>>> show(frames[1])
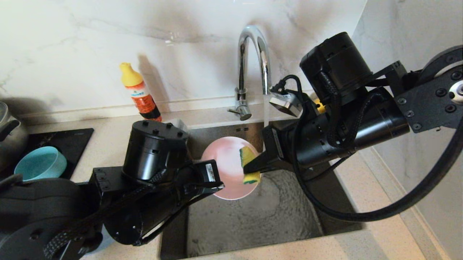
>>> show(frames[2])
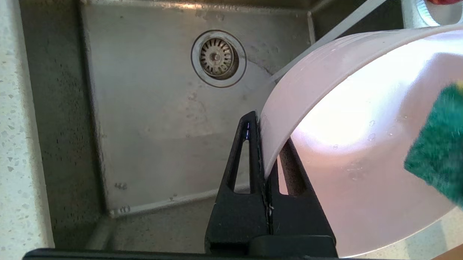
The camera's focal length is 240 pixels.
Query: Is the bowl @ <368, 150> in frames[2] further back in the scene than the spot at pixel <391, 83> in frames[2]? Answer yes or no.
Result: Yes.
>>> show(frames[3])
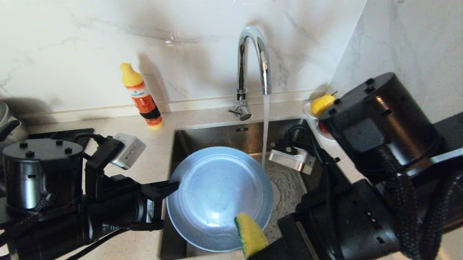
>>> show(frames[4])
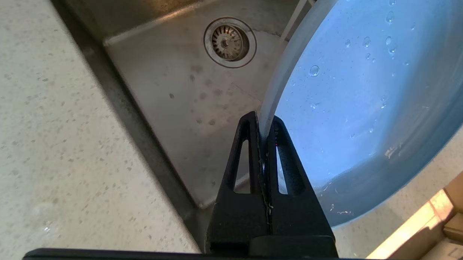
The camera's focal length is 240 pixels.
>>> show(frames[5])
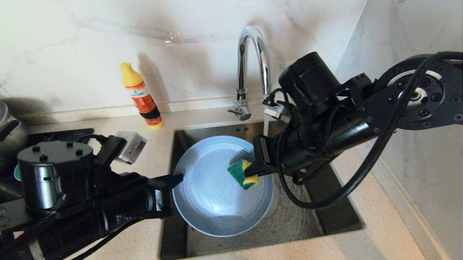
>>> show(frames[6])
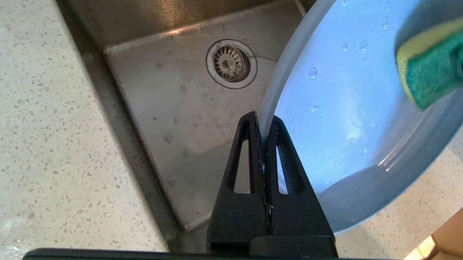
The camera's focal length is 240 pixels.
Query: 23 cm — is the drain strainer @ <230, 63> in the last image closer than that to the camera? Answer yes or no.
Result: No.
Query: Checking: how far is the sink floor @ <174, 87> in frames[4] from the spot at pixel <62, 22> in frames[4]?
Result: 24.9 cm.
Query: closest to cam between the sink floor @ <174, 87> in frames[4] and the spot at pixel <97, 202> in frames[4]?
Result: The spot at pixel <97, 202> in frames[4].
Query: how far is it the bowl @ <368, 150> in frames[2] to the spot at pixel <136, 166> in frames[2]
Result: 38.0 cm.
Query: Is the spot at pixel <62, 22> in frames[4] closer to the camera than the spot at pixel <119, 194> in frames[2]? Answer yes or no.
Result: Yes.
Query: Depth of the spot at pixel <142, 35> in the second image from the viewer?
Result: 44.9 cm.
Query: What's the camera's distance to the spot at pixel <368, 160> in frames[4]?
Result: 22.6 cm.
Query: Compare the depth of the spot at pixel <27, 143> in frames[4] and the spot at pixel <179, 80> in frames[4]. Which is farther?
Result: The spot at pixel <179, 80> in frames[4].
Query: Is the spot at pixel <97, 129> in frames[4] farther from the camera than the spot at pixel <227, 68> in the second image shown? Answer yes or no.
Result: No.
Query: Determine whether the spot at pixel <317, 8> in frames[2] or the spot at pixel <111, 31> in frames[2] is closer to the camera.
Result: The spot at pixel <111, 31> in frames[2].
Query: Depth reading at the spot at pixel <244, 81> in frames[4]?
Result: 53.6 cm.
